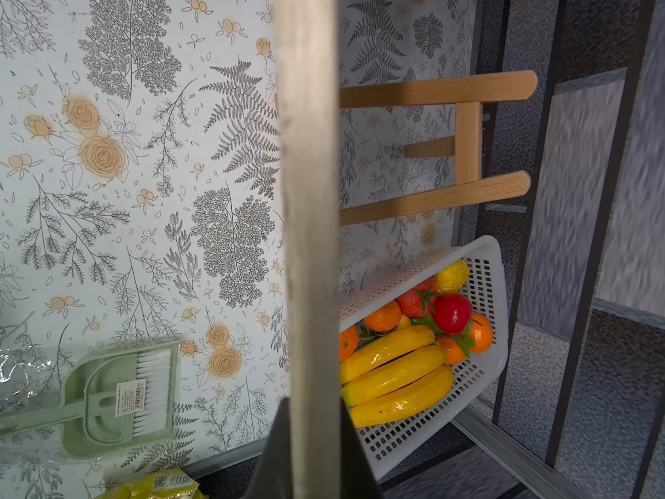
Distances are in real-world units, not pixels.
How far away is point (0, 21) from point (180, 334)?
33.6 cm

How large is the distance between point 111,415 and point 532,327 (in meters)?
0.645

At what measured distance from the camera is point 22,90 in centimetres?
25.2

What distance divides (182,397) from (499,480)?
53.9 centimetres

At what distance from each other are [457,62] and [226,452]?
0.704 metres

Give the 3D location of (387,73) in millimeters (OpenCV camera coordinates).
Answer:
(82, -251, 447)

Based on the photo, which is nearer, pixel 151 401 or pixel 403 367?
pixel 151 401

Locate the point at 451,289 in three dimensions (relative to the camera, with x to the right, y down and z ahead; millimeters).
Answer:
(199, 63, 500)

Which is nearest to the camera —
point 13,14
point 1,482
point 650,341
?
point 13,14

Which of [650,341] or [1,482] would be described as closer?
[1,482]

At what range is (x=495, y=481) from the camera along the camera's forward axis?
0.514 metres

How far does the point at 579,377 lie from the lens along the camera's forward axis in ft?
1.559

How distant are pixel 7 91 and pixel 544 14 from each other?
2.298 feet

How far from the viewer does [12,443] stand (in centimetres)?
28.6

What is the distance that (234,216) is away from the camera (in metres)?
0.371

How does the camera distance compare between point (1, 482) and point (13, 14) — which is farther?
point (1, 482)

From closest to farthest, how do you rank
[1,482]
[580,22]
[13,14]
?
[13,14] < [1,482] < [580,22]

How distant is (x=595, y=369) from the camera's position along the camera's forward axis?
458 mm

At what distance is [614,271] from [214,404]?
0.597m

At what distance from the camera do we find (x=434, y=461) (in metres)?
0.540

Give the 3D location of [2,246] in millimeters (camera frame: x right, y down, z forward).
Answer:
(-331, -2, 264)

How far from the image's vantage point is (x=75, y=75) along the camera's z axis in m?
0.268

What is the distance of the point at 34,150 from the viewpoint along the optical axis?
0.263 m
